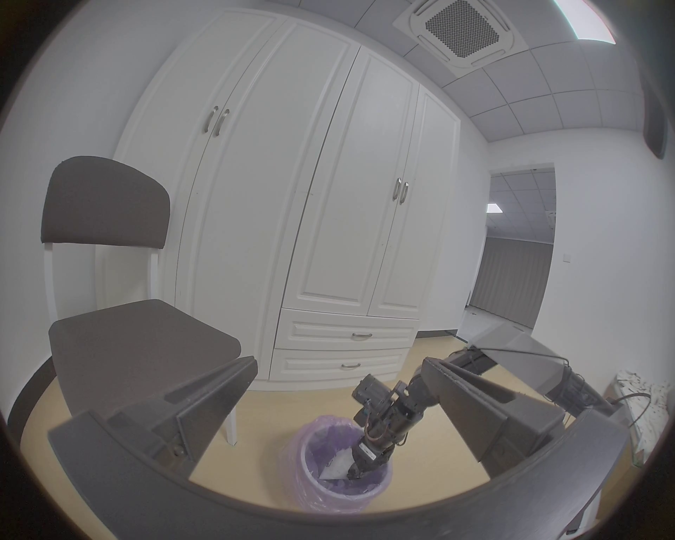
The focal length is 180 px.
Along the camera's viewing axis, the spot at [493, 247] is 5125 millimetres out.
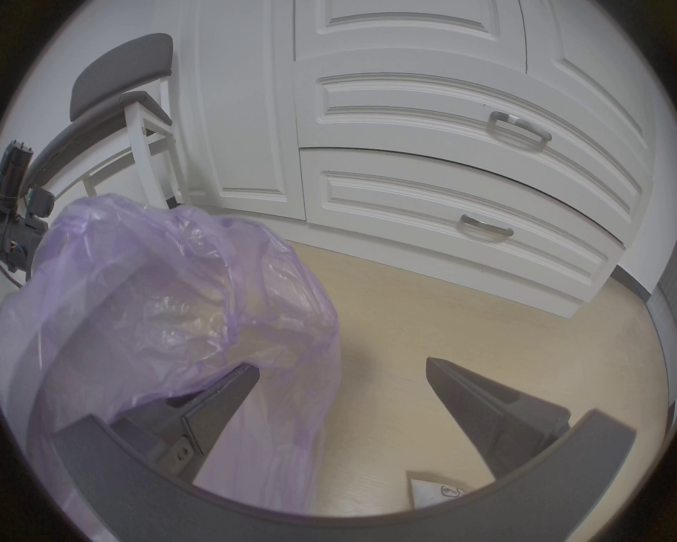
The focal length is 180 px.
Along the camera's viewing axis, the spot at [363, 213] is 386 millimetres out.
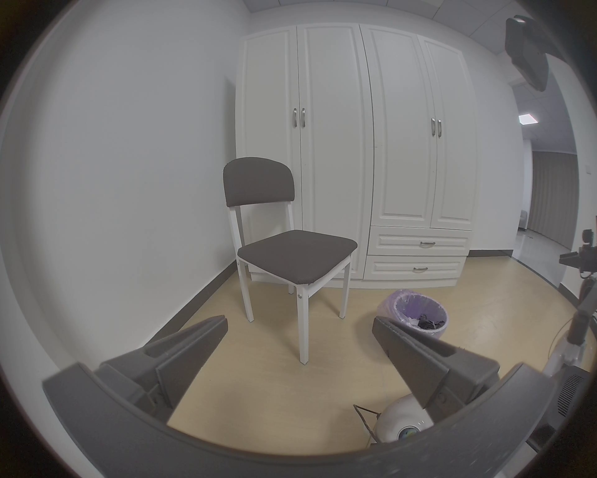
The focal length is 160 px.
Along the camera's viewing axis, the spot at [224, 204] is 1136 millimetres out.
